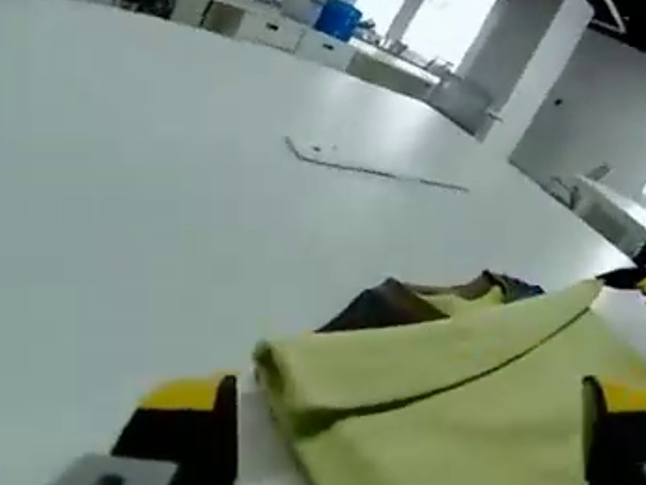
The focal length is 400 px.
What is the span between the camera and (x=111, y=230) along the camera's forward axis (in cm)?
20.3

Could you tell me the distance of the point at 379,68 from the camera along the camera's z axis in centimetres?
278.5

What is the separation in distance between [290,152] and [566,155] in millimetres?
5254

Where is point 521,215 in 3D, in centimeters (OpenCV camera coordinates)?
(31.8, -4.2, 57.5)

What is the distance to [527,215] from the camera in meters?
0.593

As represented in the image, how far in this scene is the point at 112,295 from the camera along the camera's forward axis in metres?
0.169

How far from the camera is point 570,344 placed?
0.280 meters

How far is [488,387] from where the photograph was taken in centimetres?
20.6

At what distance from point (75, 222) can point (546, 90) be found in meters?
5.188

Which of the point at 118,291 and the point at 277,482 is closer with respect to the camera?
the point at 277,482

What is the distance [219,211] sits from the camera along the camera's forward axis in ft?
0.860

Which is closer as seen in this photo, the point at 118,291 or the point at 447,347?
the point at 118,291

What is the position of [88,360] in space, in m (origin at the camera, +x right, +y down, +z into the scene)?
(-0.099, 0.049, 0.137)

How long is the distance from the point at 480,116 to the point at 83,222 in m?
3.026

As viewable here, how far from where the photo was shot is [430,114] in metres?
1.054

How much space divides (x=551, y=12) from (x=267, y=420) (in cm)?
493.7

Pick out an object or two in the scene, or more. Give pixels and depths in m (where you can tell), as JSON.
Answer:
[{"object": "white table", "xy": [19, 207]}, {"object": "yellow-green garment", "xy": [449, 433], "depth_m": 0.170}]

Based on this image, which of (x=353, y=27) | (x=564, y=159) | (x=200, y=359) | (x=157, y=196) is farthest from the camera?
(x=564, y=159)
